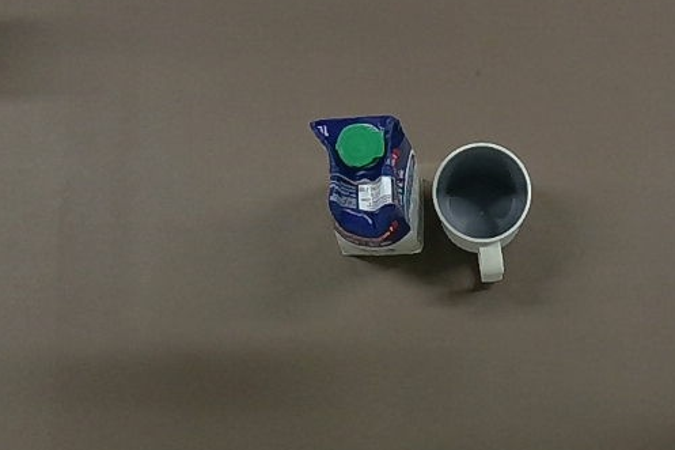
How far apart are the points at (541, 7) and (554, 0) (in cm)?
1.4
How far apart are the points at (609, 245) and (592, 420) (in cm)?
16.1
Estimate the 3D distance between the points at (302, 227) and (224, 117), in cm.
13.0
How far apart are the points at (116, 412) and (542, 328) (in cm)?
39.5
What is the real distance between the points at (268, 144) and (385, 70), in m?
0.131
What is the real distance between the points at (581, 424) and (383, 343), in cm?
19.4
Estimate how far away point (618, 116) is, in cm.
87.4
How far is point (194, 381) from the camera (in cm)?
84.5
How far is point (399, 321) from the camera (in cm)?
84.9
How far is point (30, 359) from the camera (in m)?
0.842
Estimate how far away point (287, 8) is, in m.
0.884
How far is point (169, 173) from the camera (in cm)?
87.4
